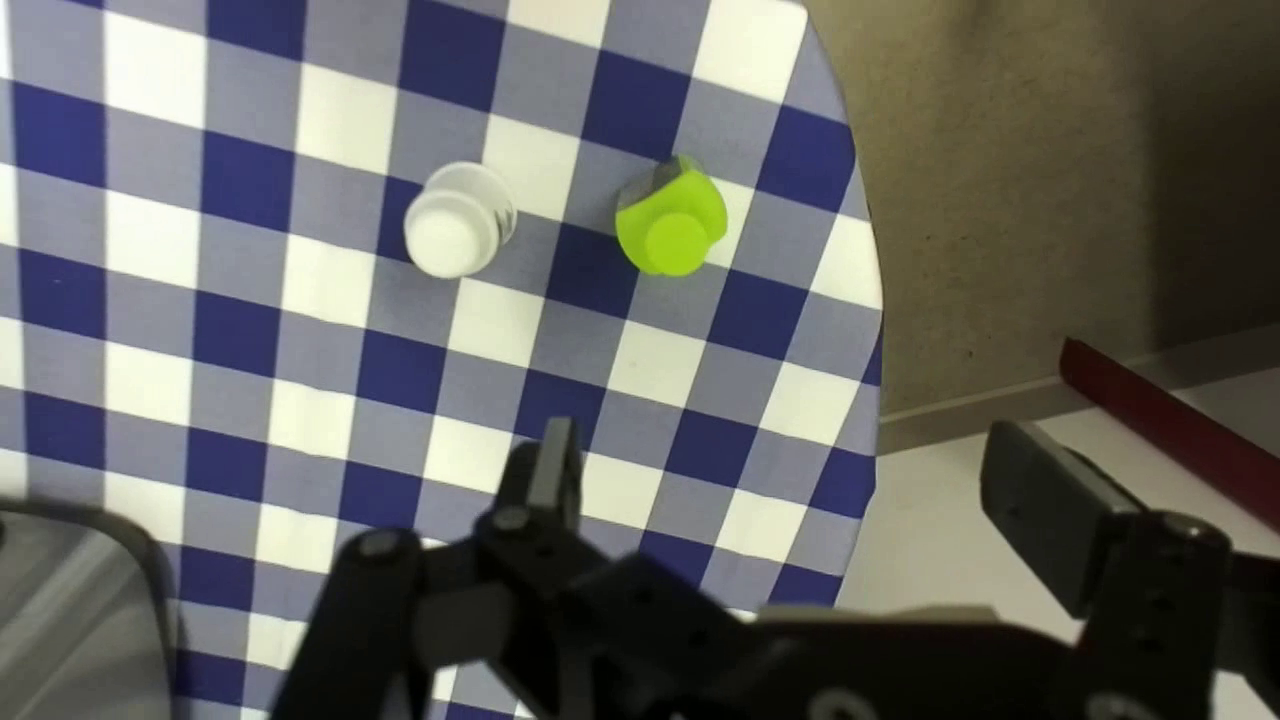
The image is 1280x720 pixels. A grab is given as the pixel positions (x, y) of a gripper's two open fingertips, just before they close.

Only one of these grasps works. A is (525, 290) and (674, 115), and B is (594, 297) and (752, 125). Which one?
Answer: B

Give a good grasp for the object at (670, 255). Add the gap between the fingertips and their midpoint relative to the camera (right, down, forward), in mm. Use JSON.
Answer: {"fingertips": [[636, 161], [704, 272]], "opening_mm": 49, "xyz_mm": [12, -54, 278]}

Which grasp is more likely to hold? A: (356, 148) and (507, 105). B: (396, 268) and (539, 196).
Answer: B

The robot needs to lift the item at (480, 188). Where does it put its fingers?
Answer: [[416, 165], [509, 272]]

